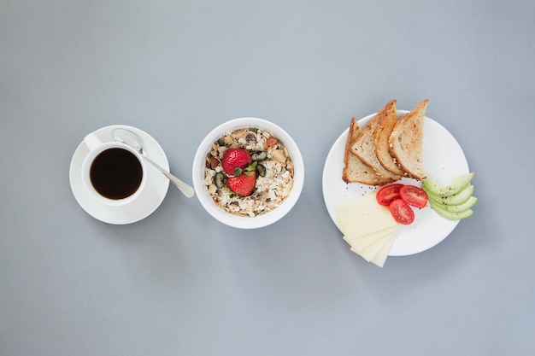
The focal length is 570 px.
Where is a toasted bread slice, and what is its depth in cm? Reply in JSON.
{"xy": [410, 142], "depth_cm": 81.7}
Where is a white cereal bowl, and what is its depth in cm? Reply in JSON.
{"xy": [243, 218], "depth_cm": 77.3}
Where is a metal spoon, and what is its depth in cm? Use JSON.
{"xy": [138, 148], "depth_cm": 79.8}
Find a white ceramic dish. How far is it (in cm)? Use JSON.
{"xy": [435, 168], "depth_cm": 82.9}
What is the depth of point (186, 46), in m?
0.85
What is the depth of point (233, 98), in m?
0.85
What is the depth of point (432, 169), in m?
0.83
